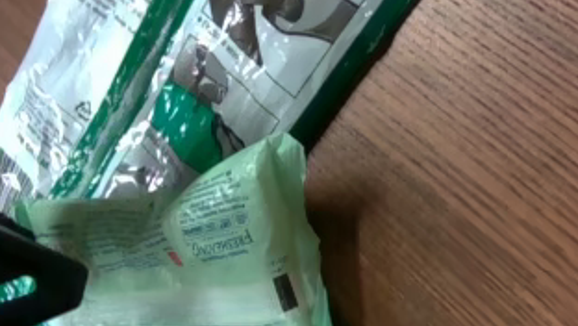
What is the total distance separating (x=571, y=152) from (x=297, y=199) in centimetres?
7.7

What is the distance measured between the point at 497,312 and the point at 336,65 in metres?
0.089

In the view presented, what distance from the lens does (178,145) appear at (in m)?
0.222

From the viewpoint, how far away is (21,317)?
18.4 cm

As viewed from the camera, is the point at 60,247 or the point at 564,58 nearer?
the point at 564,58

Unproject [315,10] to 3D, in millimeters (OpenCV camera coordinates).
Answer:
(9, -48, 190)

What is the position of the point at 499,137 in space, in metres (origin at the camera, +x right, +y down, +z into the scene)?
(0.060, -0.007, 0.168)

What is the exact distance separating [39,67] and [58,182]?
50mm

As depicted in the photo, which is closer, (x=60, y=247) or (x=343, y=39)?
(x=343, y=39)

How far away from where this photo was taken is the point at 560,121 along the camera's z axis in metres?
0.159

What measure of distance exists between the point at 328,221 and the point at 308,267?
2.6 centimetres

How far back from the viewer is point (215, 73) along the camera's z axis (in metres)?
0.212

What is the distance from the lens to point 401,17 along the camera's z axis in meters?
0.186

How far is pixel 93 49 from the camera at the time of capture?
0.250 m

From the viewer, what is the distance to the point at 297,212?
176 mm

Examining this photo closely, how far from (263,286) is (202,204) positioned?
0.029m

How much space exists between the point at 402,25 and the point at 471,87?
0.030 meters

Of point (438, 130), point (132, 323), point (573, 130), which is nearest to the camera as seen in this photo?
point (573, 130)

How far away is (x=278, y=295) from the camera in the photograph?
172 millimetres

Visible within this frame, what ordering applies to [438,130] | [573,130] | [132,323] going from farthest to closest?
[132,323], [438,130], [573,130]

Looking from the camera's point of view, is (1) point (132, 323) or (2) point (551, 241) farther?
(1) point (132, 323)

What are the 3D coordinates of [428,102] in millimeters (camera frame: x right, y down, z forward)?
(42, -18, 180)

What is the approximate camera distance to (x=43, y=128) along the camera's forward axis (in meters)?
0.263
